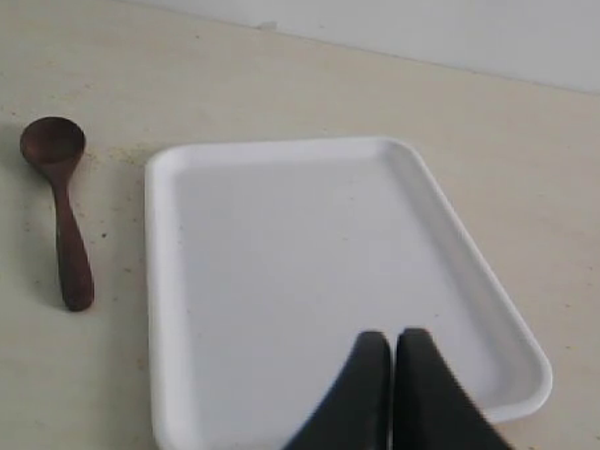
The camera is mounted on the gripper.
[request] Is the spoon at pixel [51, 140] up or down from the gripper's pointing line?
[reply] Down.
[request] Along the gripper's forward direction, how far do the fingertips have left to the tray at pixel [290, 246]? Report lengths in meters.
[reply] 0.277 m.
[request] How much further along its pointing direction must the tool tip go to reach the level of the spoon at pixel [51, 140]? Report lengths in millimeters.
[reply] 337 mm.
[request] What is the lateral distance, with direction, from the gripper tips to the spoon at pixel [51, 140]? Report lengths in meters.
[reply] Left: 0.232 m.
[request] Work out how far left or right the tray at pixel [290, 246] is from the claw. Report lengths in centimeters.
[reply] Left: 6.5 cm.
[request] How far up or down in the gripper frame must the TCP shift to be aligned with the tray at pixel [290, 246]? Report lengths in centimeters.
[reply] Down: 9.9 cm.
